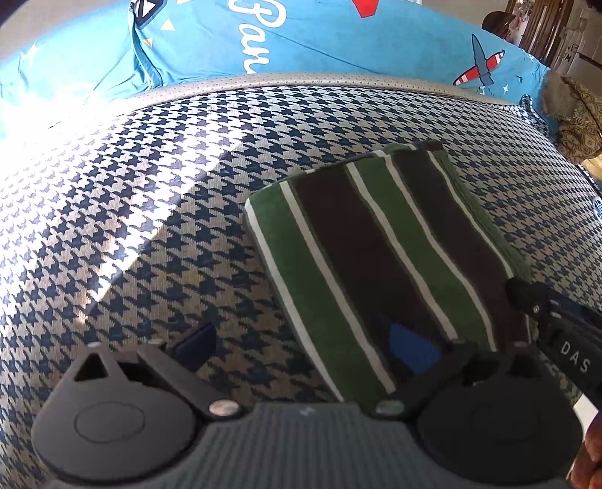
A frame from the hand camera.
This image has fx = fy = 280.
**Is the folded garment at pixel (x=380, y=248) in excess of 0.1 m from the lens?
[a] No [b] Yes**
b

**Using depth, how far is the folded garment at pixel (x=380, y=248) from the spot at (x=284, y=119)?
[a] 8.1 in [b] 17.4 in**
a

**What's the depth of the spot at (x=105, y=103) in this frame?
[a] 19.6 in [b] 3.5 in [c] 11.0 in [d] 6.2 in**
c

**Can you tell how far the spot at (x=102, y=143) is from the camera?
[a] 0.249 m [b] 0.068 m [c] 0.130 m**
a

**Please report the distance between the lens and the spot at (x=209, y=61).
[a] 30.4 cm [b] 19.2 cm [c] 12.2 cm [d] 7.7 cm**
a

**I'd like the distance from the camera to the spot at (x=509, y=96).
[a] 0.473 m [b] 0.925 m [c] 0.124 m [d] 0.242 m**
a

